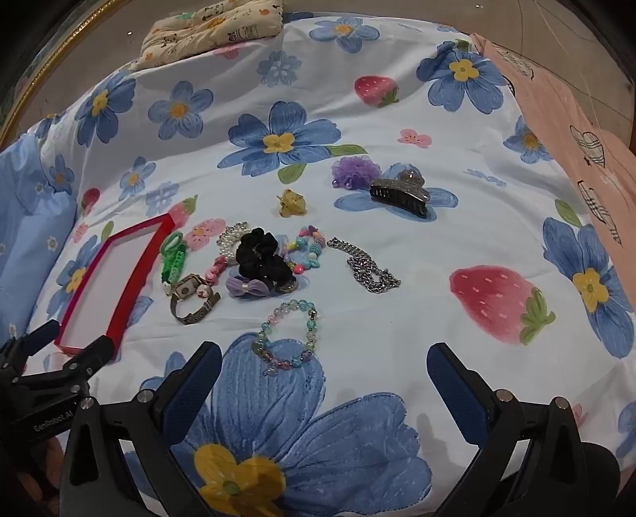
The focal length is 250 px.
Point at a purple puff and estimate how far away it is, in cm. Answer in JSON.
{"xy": [354, 173], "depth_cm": 35.2}
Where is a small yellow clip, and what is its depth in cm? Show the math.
Position in the image: (292, 203)
Endpoints: (290, 189), (293, 215)
Size in the image = sqrt((293 - 290)^2 + (215 - 189)^2) = 26 px
Actual size: about 3.7 cm
Depth = focal length * actual size / size in the image = 250 * 3.7 / 26 = 35.6 cm
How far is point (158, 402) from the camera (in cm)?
5.8
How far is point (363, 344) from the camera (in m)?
0.192
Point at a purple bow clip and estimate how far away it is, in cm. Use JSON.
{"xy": [239, 286], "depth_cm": 23.9}
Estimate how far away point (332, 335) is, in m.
0.202
